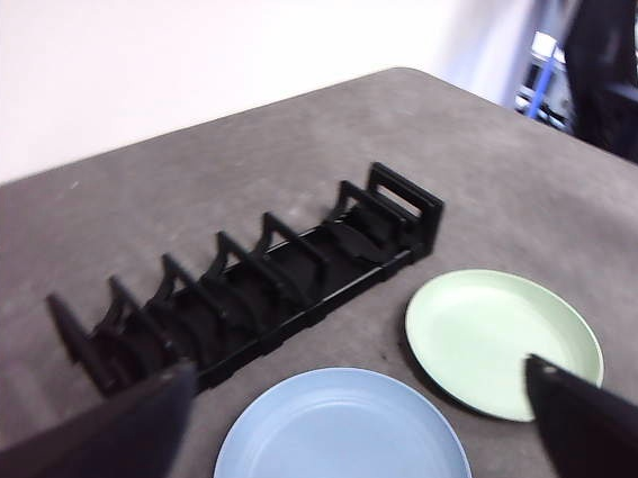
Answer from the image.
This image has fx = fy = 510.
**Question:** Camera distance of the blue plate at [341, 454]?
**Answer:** About 43.2cm.

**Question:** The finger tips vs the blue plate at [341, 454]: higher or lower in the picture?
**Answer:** Higher.

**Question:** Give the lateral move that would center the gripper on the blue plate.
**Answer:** Left: 1.7cm.

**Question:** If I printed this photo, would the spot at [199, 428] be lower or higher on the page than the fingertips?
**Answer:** Lower.

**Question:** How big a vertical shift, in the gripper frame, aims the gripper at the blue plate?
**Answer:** Down: 22.5cm.

